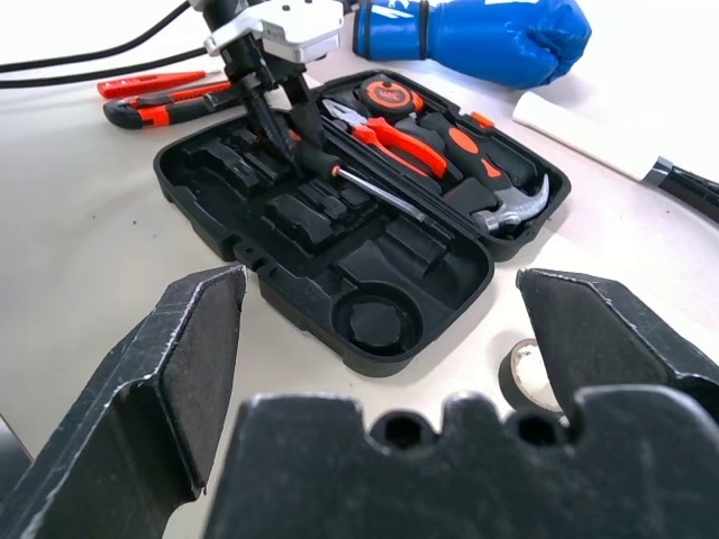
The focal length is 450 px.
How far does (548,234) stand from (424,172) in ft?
0.38

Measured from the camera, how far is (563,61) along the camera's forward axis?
49.4cm

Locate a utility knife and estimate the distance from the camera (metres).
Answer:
(170,108), 0.377 metres

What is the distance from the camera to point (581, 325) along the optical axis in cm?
7.7

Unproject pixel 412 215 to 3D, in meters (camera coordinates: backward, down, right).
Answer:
(-0.330, -0.039, 0.043)

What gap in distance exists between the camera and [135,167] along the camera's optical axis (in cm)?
35.0

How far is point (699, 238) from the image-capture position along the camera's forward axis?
1.272 feet

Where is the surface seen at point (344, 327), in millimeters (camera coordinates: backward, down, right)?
(-267, 36, -6)

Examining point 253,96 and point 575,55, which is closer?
point 253,96

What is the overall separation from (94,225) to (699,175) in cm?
53.9

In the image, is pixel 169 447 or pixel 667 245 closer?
pixel 169 447

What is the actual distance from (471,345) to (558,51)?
1.196 feet

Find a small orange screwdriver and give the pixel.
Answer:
(145,81)

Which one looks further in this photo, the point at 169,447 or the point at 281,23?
the point at 281,23

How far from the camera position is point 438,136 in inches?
15.56

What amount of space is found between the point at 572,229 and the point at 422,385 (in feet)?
0.67

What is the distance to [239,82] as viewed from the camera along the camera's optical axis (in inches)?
12.63

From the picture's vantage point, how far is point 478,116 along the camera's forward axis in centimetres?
42.9

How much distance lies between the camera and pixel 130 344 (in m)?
0.06
